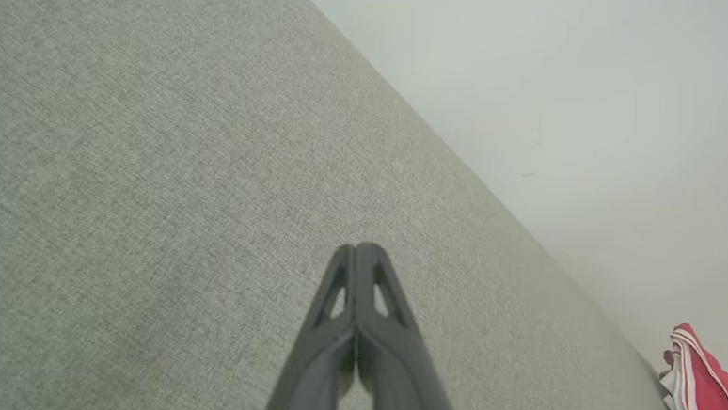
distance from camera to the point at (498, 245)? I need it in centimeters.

40.8

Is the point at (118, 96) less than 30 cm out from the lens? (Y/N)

Y

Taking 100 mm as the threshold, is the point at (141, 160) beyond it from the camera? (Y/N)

Y

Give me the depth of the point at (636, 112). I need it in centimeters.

61.2

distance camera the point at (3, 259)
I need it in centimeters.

14.2

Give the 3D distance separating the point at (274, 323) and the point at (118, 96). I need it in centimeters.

12.3

